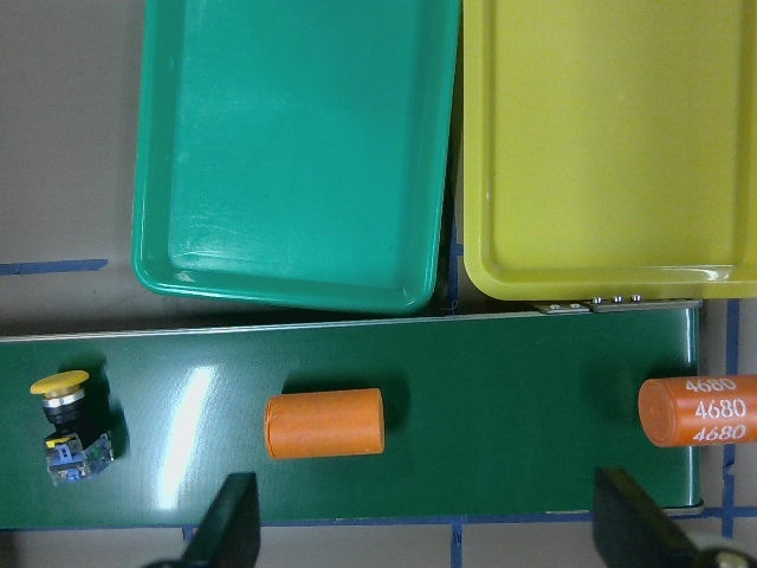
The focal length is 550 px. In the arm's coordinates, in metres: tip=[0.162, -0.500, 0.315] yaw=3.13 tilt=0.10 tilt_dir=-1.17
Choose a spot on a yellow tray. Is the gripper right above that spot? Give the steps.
Yellow tray: at (610, 124)
Spot straight below the gripper: (412, 356)
Error right in the picture ≈ 0.168 m
Error up in the picture ≈ 0.180 m
Picture right, in the arm's axes = (cos(yaw), sin(yaw)) = (cos(3.13), sin(3.13)) = (-1.000, 0.012)
Picture up, in the arm's axes = (-sin(yaw), cos(yaw)) = (-0.012, -1.000)
Move = error right × picture right + error up × picture up = 0.168 × (-1.000, 0.012) + 0.180 × (-0.012, -1.000) = (-0.170, -0.178) m
New position = tip + move = (0.162, -0.500) + (-0.170, -0.178) = (-0.008, -0.678) m
Length of the move = √((-0.170)² + (-0.178)²) = 0.246 m
Lined up (within 0.02 m)? 0.246 ≥ 0.02, so no
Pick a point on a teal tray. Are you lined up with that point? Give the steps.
Teal tray: at (296, 115)
Spot straight below the gripper: (412, 356)
Error right in the picture ≈ -0.093 m
Error up in the picture ≈ 0.197 m
Picture right, in the arm's axes = (cos(yaw), sin(yaw)) = (cos(3.13), sin(3.13)) = (-1.000, 0.012)
Picture up, in the arm's axes = (-sin(yaw), cos(yaw)) = (-0.012, -1.000)
Move = error right × picture right + error up × picture up = -0.093 × (-1.000, 0.012) + 0.197 × (-0.012, -1.000) = (0.091, -0.198) m
New position = tip + move = (0.162, -0.500) + (0.091, -0.198) = (0.253, -0.698) m
Length of the move = √(0.091² + (-0.198)²) = 0.218 m
Lined up (within 0.02 m)? 0.218 ≥ 0.02, so no
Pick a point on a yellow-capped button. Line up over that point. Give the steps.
Yellow-capped button: at (62, 383)
Spot straight below the gripper: (412, 356)
Error right in the picture ≈ -0.256 m
Error up in the picture ≈ -0.014 m
Picture right, in the arm's axes = (cos(yaw), sin(yaw)) = (cos(3.13), sin(3.13)) = (-1.000, 0.012)
Picture up, in the arm's axes = (-sin(yaw), cos(yaw)) = (-0.012, -1.000)
Move = error right × picture right + error up × picture up = -0.256 × (-1.000, 0.012) + (-0.014) × (-0.012, -1.000) = (0.256, 0.011) m
New position = tip + move = (0.162, -0.500) + (0.256, 0.011) = (0.418, -0.489) m
Length of the move = √(0.256² + 0.011²) = 0.256 m
Lined up before moving (within 0.02 m)? 0.256 ≥ 0.02, so no
